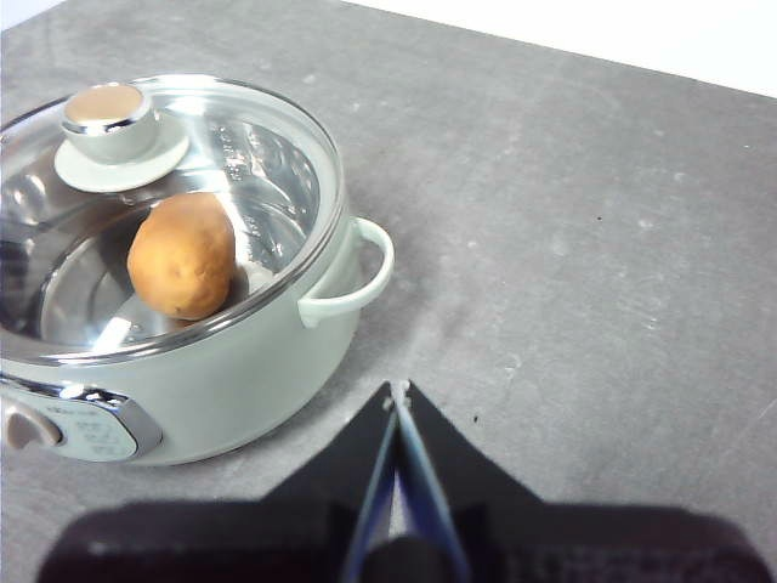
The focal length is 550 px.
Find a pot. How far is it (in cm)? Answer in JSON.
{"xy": [112, 381], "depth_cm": 26.3}
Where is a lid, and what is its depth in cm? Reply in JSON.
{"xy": [257, 151], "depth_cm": 39.0}
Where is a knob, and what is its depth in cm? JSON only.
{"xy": [26, 425], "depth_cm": 27.8}
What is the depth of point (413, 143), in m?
0.583
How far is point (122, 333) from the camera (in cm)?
38.0
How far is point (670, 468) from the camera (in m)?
0.358
